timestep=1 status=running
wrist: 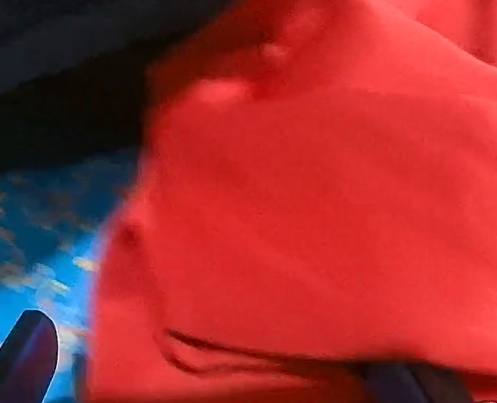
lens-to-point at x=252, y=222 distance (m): 0.115
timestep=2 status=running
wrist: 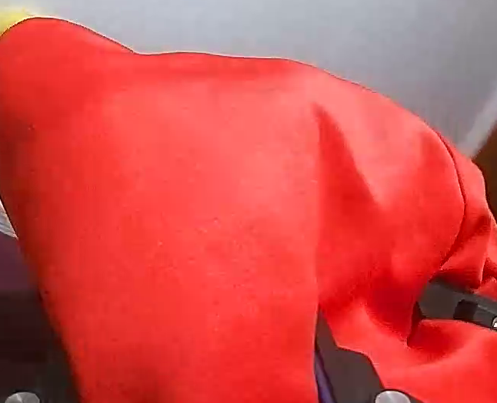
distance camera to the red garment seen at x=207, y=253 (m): 0.102
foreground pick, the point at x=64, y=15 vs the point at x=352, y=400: point at x=352, y=400
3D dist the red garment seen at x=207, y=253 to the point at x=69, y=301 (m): 0.032
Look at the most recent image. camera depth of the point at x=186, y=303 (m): 0.094
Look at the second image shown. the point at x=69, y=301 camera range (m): 0.097
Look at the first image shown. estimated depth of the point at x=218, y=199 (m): 0.121
